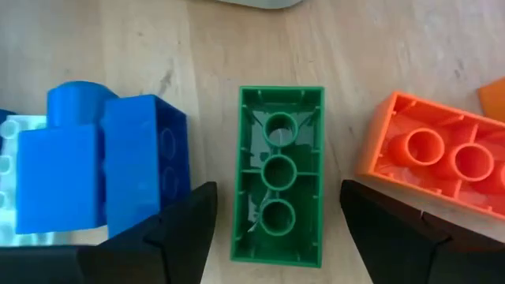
width check, the green brick near x=278, y=210 vs 2 cm: is it wider
Return a boolean.
True
open gripper how much for the blue brick near x=60, y=199? No need to be exact. Reply in plain English.
In reality, the blue brick near x=60, y=199 is 3 cm wide.
Whats the length of the green brick near x=278, y=210
No need to be exact. Reply in plain English.
Measured along its longest side, the green brick near x=278, y=210 is about 6 cm.
Camera-to-green brick near x=278, y=210 range? No need to be exact. Reply in plain English.
Along the camera's viewing axis, the green brick near x=278, y=210 is 10 cm out.
distance from the blue brick near x=60, y=199 to the green brick near x=278, y=210? No need to be exact. Reply in plain English.
The real-world distance between the blue brick near x=60, y=199 and the green brick near x=278, y=210 is approximately 8 cm.
